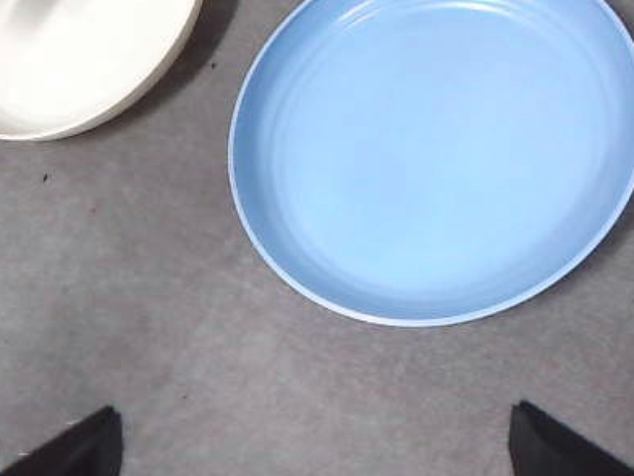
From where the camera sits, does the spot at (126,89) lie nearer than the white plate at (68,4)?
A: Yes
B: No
A
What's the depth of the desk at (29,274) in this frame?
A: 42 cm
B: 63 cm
A
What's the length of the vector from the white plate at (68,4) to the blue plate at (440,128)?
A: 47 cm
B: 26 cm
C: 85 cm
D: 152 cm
B
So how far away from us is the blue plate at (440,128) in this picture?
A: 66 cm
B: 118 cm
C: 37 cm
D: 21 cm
C
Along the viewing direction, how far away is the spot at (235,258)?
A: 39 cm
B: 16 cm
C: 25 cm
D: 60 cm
A
